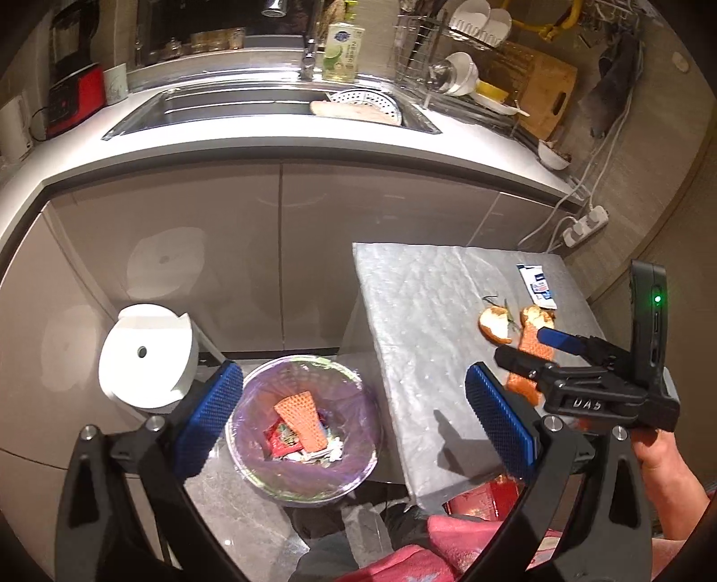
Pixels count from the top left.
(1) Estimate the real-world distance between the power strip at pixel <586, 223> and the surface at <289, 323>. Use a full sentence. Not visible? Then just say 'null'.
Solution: The real-world distance between the power strip at pixel <586, 223> and the surface at <289, 323> is approximately 92.3 centimeters.
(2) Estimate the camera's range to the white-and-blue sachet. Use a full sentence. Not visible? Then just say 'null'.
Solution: The range from the camera to the white-and-blue sachet is 49.4 centimeters.
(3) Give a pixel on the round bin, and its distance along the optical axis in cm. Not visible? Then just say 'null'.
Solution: <251, 466>, 36.2 centimeters
